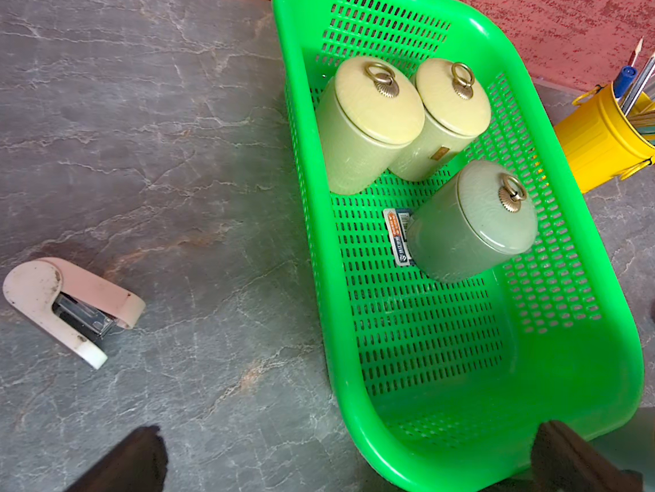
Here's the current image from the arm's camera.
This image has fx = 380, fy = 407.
Query: From where this photo was taken, how far away is the pink-white stapler at (70, 310) in cm?
Result: 23.5 cm
Query: From where this photo was taken, how far away is pixel (92, 200) in cm?
Result: 28.0 cm
Query: From where this photo was taken, how far away is pixel (315, 237) in cm?
Result: 22.6 cm
